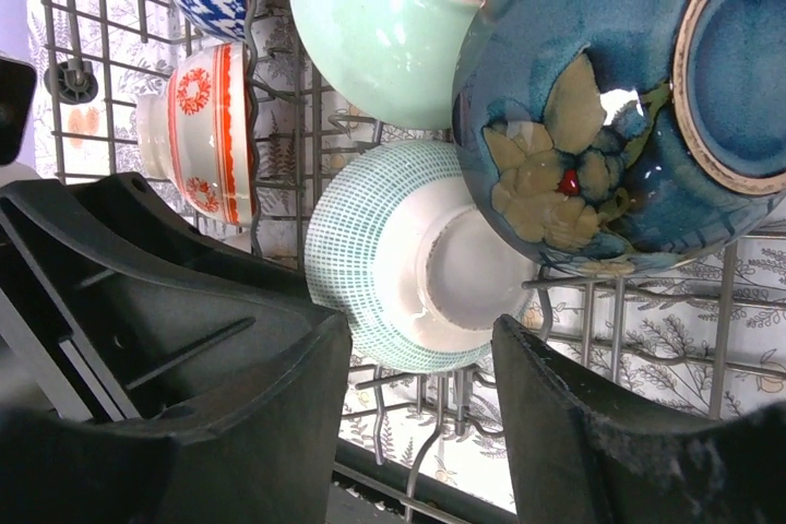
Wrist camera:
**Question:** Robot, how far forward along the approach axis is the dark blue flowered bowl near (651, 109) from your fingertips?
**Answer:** About 0.021 metres along the axis.

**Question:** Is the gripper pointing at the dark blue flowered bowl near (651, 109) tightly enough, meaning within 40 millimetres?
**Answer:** No

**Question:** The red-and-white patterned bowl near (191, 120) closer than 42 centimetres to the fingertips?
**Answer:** Yes

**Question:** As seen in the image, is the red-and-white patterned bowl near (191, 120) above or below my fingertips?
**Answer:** In the image, the red-and-white patterned bowl near (191, 120) is above the fingertips.

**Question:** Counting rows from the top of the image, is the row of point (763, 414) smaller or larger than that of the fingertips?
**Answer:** The row number is larger for point (763, 414).

